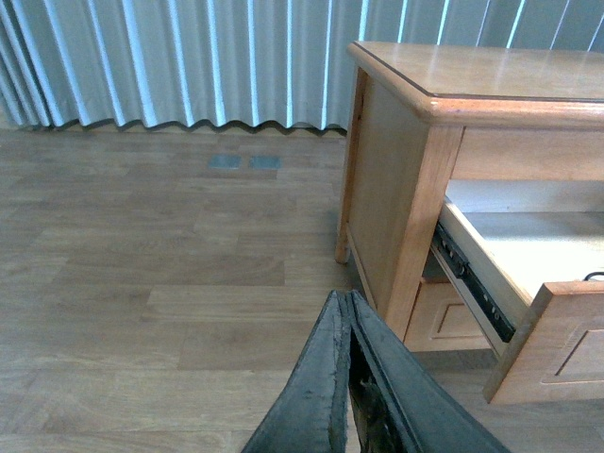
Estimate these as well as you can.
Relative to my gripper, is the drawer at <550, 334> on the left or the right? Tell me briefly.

Right, I think.

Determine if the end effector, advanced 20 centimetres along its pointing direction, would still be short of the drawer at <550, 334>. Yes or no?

No.

